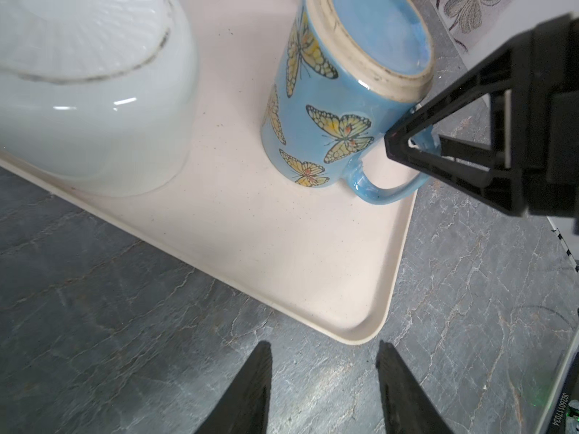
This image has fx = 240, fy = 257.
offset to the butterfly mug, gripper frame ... right: 0.6 in, then up: 3.7 in, then forward: 2.7 in
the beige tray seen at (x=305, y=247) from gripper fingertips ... 4.1 in
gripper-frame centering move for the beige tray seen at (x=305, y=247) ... left: 0.6 in, then down: 0.9 in
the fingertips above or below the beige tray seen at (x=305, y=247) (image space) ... below
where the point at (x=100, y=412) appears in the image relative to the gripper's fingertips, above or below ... below
